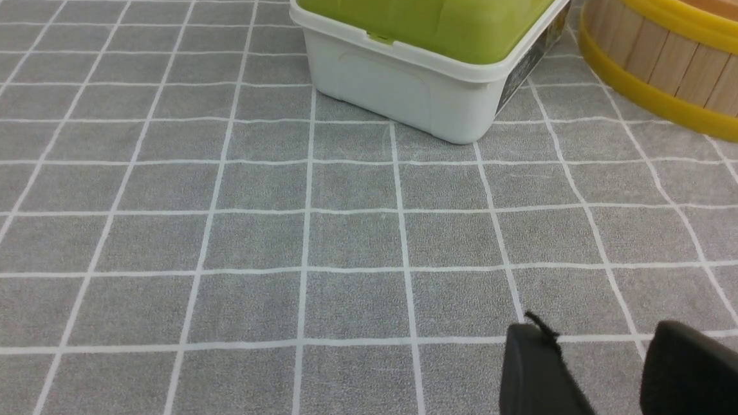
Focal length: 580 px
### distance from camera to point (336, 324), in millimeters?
255

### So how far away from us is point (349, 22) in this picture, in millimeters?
318

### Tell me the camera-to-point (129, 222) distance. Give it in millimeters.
299

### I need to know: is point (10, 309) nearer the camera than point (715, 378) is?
no

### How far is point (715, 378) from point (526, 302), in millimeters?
175

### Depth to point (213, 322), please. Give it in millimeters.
255

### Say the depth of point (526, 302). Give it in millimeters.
267

